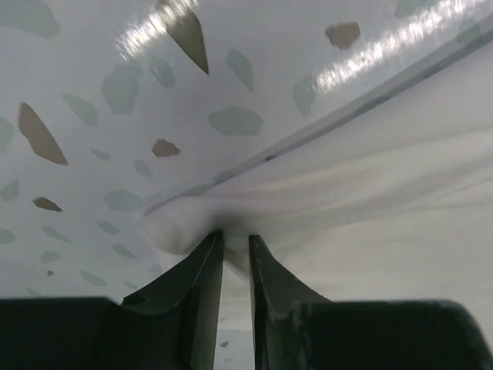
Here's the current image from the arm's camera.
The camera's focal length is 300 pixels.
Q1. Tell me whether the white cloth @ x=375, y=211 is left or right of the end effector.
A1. right

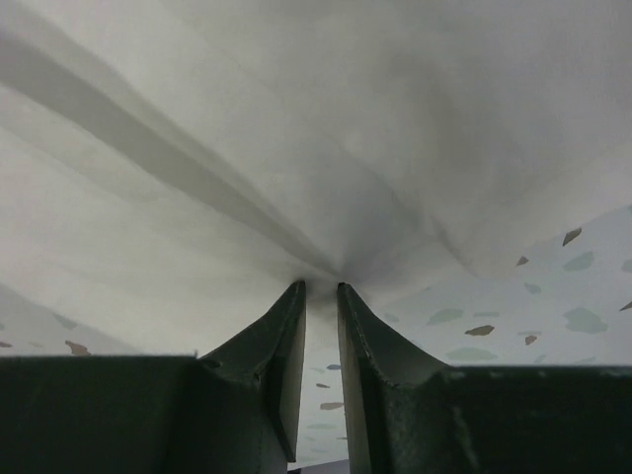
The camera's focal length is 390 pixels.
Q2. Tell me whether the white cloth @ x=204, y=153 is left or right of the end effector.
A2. left

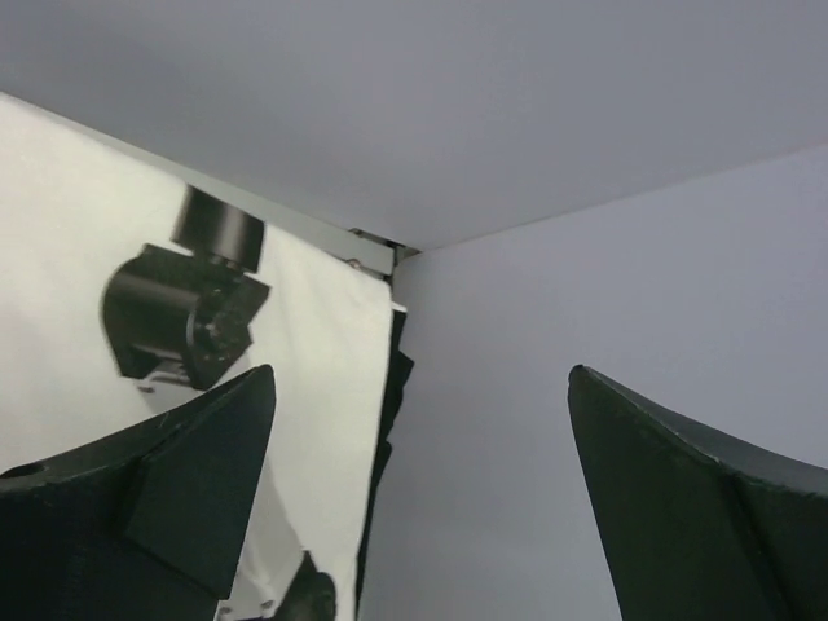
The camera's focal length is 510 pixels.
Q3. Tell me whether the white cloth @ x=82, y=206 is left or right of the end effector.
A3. left

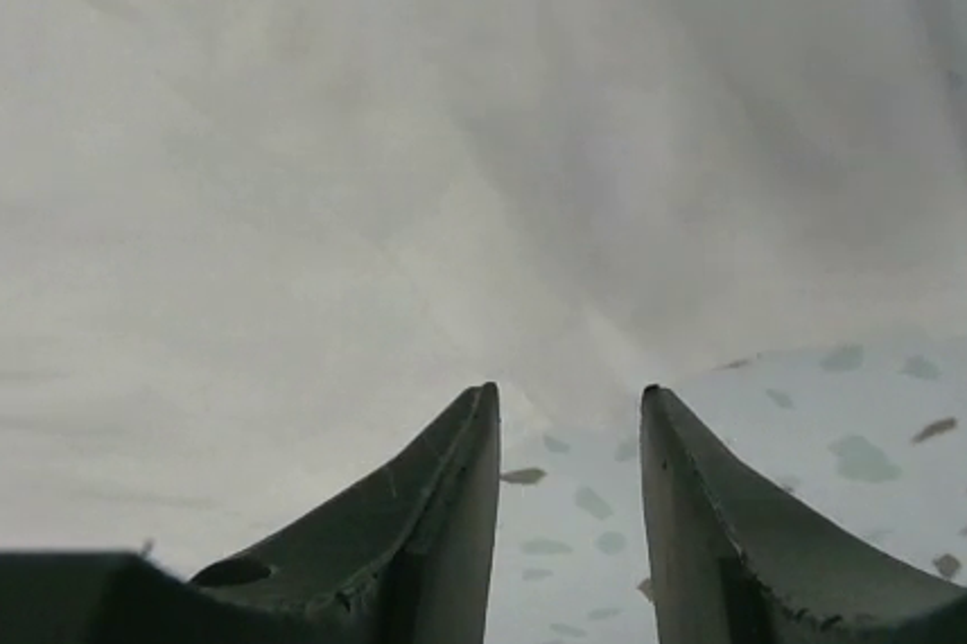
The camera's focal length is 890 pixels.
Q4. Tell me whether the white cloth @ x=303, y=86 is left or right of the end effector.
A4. left

